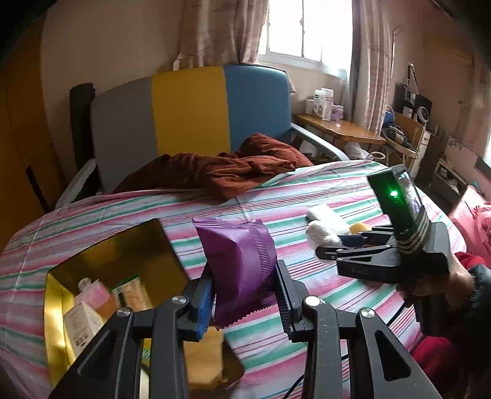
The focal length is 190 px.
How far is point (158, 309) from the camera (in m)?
0.068
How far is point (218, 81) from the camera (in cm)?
77.7
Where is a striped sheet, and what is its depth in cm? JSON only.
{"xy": [273, 362], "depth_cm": 17.9}
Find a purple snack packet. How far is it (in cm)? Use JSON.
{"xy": [241, 252], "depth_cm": 10.0}
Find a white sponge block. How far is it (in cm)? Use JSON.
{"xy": [321, 212], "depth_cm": 38.3}
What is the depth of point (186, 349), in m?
0.141
